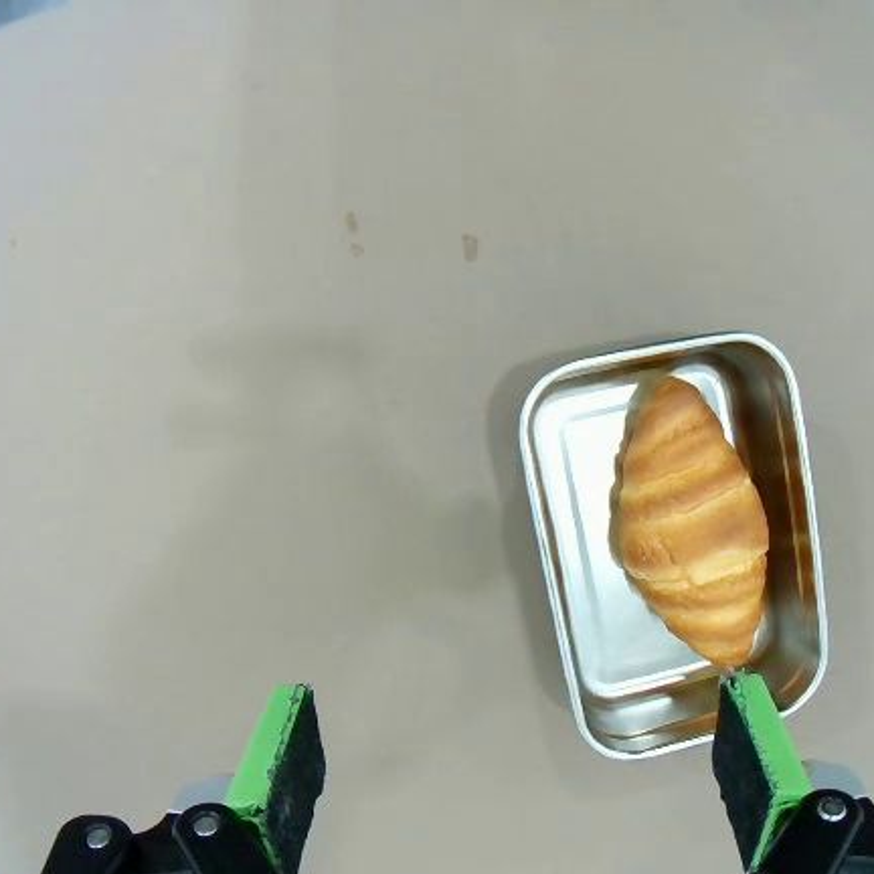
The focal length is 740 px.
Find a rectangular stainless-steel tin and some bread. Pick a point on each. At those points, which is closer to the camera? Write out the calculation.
Rectangular stainless-steel tin: pixel (644, 692), depth: about 37.7 cm
Bread: pixel (692, 525), depth: about 32.0 cm
Comparison: 32.0 < 37.7
Closer: bread
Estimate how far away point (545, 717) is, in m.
0.376
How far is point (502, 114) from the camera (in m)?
0.332
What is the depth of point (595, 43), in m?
0.329
